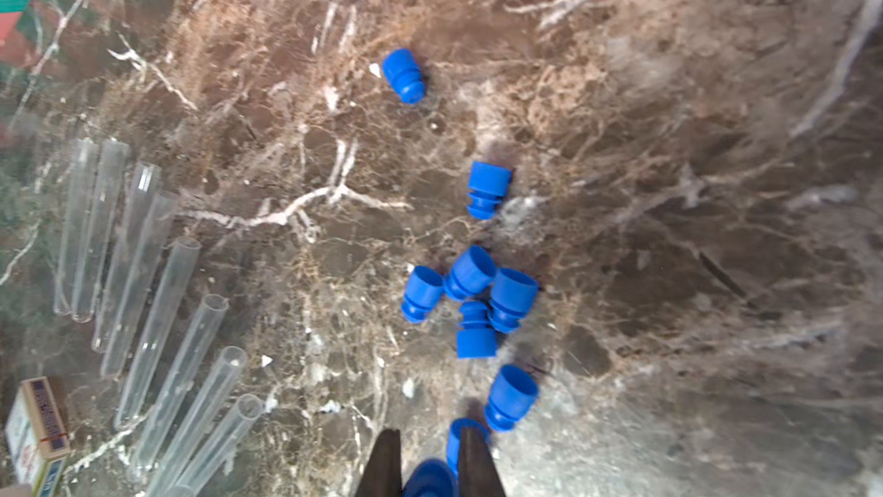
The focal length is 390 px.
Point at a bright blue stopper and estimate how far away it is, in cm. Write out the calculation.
Position in the image: (516, 290)
Edges: (500, 331), (520, 272)
Apparent size = sqrt((520 - 500)^2 + (331 - 272)^2) = 62 px
Physical size: about 2.2 cm
Depth = focal length * physical size / apparent size = 390 * 2.2 / 62 = 13.8 cm
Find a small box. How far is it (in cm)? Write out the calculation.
Position in the image: (37, 431)
Edges: (22, 382), (52, 495)
Apparent size = sqrt((52 - 22)^2 + (495 - 382)^2) = 117 px
Physical size: about 10.0 cm
Depth = focal length * physical size / apparent size = 390 * 10.0 / 117 = 33.3 cm
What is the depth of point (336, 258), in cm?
20.6
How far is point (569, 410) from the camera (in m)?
0.144
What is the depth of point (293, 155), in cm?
22.8
